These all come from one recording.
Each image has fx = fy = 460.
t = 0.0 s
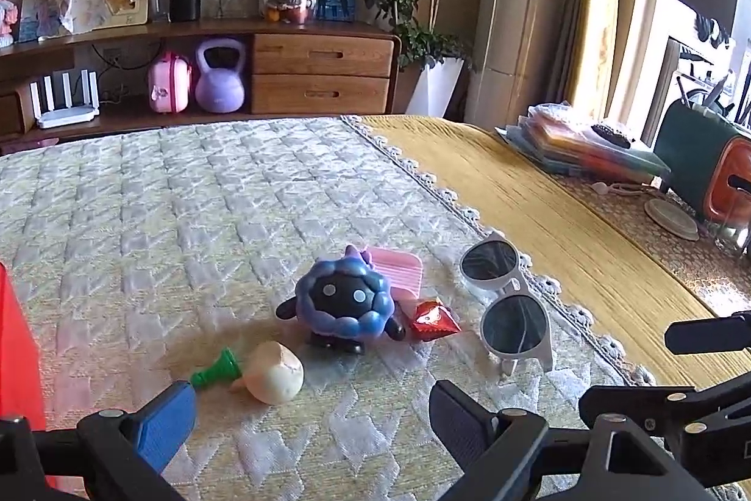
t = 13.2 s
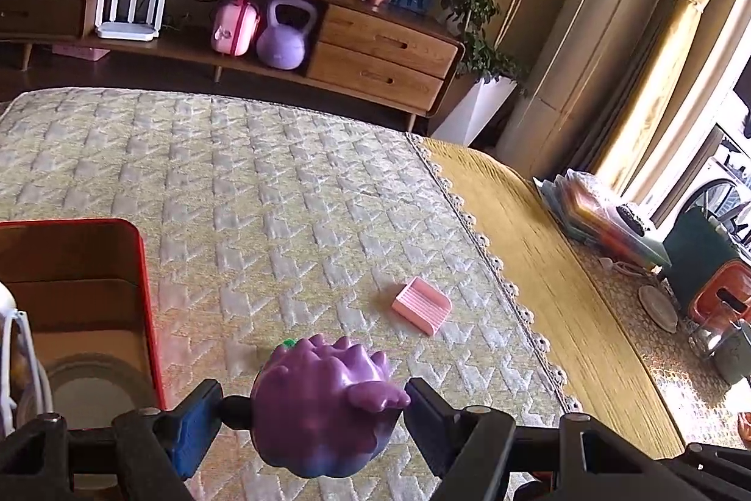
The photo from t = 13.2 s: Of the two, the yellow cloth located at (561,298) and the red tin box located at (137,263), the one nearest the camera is the red tin box.
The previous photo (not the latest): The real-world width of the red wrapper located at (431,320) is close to 2.2 cm.
